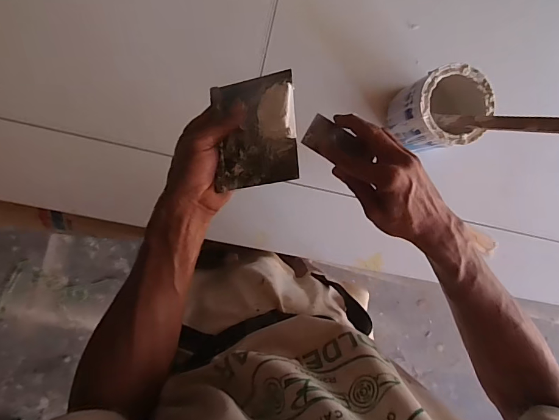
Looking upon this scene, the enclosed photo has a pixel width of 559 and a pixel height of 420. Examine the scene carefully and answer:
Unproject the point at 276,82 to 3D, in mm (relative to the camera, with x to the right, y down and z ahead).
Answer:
(-2, -138, 418)

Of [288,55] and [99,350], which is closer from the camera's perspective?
[99,350]

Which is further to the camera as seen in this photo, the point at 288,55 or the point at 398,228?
the point at 288,55

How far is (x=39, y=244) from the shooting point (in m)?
1.41

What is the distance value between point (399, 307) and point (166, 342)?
4.438 feet

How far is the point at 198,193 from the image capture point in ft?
1.42

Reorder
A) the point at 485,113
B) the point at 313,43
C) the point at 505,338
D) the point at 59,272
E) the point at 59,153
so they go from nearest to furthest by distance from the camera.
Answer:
the point at 505,338
the point at 485,113
the point at 313,43
the point at 59,153
the point at 59,272

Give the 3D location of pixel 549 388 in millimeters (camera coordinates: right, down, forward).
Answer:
(278, 183, 392)

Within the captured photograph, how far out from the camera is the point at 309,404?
1.066ft

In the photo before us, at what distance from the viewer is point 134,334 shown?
421 millimetres

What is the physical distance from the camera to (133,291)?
0.43 metres

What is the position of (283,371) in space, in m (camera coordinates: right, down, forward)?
(0.004, 0.142, 0.356)

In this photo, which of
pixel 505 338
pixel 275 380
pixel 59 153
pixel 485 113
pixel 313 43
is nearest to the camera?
pixel 275 380

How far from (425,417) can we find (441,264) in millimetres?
159

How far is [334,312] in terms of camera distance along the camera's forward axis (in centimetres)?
52.3

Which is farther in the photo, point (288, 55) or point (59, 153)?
point (59, 153)

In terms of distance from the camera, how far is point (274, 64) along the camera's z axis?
0.60 m

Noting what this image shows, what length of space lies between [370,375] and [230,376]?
0.14 metres

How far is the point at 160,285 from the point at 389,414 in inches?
10.11

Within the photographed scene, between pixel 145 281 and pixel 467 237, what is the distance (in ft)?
1.14

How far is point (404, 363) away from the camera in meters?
1.51

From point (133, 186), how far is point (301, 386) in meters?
0.52

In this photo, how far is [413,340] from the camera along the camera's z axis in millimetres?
1600
